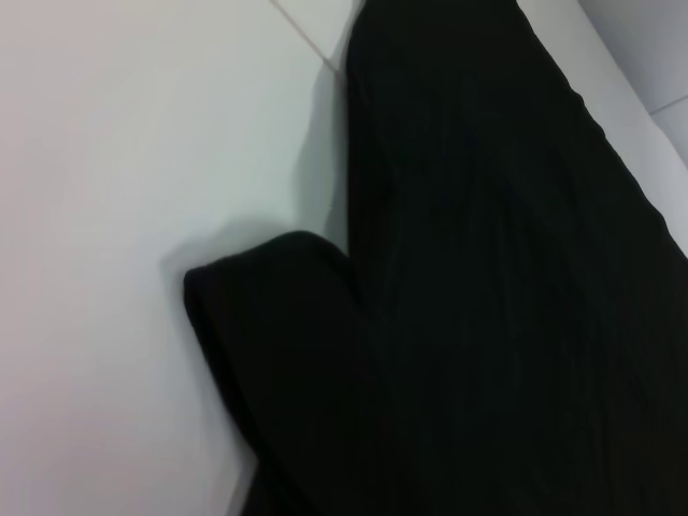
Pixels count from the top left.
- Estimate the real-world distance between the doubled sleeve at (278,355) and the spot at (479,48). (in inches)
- 13.0 inches
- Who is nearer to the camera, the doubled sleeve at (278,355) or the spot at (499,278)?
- The doubled sleeve at (278,355)
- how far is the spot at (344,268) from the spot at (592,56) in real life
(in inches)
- 23.9 inches
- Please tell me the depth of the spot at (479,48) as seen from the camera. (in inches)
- 18.2 inches
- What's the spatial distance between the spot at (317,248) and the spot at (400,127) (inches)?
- 4.4 inches
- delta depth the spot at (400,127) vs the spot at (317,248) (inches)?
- 3.3 inches
